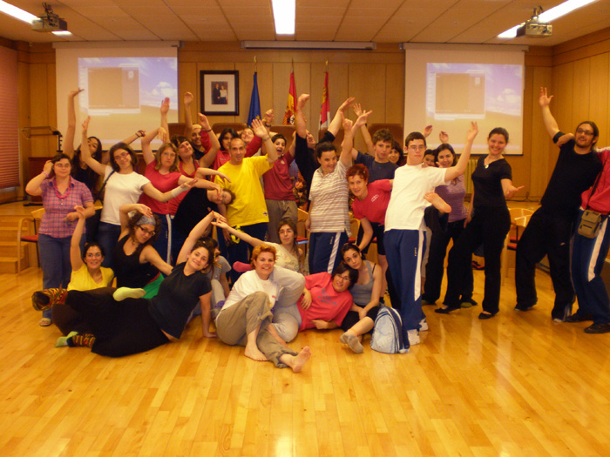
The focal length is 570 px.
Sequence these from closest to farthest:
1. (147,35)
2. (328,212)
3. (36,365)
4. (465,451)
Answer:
(465,451) < (36,365) < (328,212) < (147,35)

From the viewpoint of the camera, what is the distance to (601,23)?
356 inches

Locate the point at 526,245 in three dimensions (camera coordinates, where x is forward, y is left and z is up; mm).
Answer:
(4789, -1872, -147)

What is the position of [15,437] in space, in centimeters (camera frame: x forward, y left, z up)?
(275, 141, -101)

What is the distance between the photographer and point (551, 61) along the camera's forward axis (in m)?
11.1

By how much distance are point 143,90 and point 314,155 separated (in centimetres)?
674

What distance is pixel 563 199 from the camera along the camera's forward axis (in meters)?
4.54

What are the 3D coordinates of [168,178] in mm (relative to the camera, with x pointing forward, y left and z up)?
(4684, 1126, 417)

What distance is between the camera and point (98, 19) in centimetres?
866

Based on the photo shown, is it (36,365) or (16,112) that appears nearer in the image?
(36,365)

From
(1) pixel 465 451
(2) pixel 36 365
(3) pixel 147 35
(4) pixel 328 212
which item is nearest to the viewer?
(1) pixel 465 451

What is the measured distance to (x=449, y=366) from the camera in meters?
3.74

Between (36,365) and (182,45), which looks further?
(182,45)

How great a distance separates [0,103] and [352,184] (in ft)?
27.1

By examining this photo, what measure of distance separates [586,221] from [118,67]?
897cm

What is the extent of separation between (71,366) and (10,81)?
333 inches

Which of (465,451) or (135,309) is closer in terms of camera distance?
(465,451)

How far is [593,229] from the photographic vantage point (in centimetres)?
430

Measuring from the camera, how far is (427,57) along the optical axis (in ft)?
35.2

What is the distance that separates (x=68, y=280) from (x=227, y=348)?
1522 mm

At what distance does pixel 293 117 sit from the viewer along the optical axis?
10.3 meters

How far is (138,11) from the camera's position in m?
8.20

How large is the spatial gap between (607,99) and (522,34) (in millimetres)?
2253
